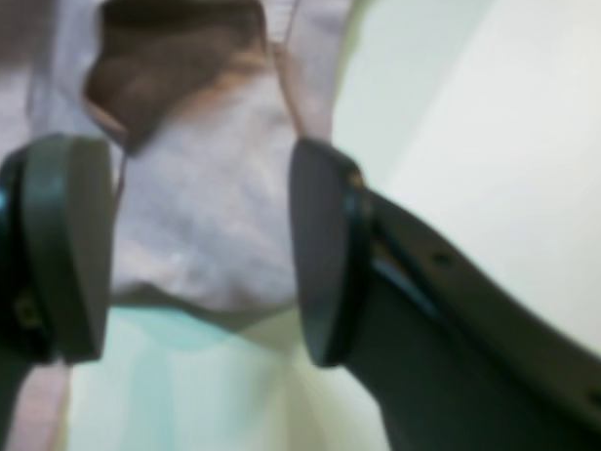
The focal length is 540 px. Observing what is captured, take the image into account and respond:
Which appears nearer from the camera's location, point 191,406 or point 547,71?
point 191,406

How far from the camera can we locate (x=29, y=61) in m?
0.16

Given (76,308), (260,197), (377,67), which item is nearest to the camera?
(76,308)

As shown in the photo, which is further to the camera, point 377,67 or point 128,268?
point 377,67

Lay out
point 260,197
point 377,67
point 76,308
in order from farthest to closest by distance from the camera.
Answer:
point 377,67, point 260,197, point 76,308

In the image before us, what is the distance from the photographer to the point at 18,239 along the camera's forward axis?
0.07m

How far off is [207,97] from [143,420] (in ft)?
0.35

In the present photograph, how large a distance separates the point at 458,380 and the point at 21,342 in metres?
0.07

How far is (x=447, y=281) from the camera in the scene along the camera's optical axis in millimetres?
77

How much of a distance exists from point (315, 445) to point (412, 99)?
0.13 metres

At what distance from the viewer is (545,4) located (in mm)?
247

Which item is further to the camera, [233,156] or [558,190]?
[558,190]

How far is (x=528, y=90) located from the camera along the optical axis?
23.8cm

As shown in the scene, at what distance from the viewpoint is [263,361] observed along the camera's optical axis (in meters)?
0.19

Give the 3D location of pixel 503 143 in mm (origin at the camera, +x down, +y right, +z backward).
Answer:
(-33, 78, -231)

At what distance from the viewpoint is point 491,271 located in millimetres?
222

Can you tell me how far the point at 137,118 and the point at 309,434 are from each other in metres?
0.12

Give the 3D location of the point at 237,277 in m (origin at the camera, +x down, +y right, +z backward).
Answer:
(0.015, -0.019, -0.158)

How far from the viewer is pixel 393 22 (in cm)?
22.0

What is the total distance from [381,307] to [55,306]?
2.03 inches

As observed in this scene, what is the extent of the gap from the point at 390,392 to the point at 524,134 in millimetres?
175

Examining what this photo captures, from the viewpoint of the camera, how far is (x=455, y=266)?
0.08 meters

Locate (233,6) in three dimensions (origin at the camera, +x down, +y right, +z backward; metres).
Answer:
(-0.072, -0.022, -0.173)
